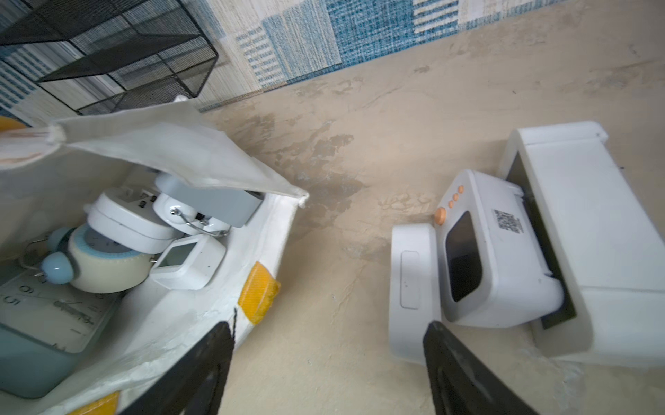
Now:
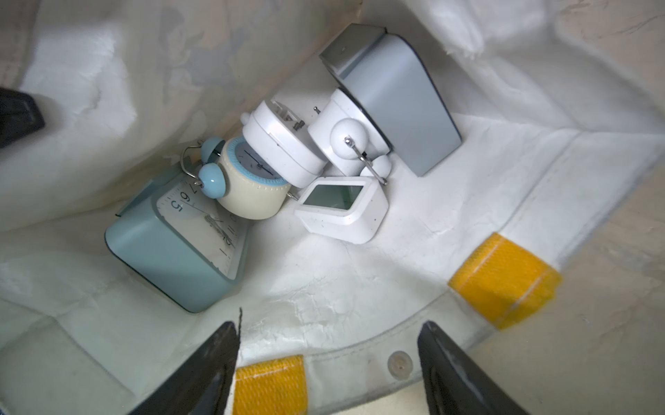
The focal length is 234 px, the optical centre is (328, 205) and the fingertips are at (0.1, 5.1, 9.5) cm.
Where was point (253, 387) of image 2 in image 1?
out of view
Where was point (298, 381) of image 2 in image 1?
[108, 410]
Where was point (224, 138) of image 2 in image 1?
[75, 225]
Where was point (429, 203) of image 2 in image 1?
[245, 245]
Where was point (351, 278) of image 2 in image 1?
[190, 319]
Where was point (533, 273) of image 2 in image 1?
[266, 283]
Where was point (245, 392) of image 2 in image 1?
out of view
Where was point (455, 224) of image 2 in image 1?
[249, 258]
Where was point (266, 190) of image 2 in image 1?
[119, 263]
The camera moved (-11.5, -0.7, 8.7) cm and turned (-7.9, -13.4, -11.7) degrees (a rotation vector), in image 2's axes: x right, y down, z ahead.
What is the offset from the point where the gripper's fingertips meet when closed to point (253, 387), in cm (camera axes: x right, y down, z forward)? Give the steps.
Match in image 1: out of view, so can't triangulate
Estimated depth ≈ 12.5 cm
Right of the camera ≈ -4.0 cm
Down from the camera ≈ 9.1 cm
Offset = (right, down, depth) - fingertips = (-4.0, 9.1, 12.5) - (0.1, 5.1, 9.5) = (-4.1, 4.0, 3.0) cm
Between the fingers? no
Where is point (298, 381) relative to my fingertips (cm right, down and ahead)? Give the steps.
Match in image 1: (108, 410)
Lens distortion: small
Corrected for the turn = (108, 410) rotated by (7.9, 13.4, 11.7) degrees = (182, 301)
Parallax in x = 182 - 298 = -116 px
Pixels from centre = 182 - 328 = -146 px
Depth = (focal length · move right - pixels from centre · move ahead) / parallax = (234 · (-11.5) - (-146) · 8.7) / (-116) = (-2691 - (-1270.2)) / (-116) = -1420.8 / (-116) = 12.2 cm
Right of the camera ≈ -1.6 cm
Down from the camera ≈ 8.6 cm
Offset = (right, down, depth) - fingertips = (-1.6, 8.6, 12.2) - (0.1, 5.1, 9.5) = (-1.7, 3.5, 2.7) cm
Between the fingers? no
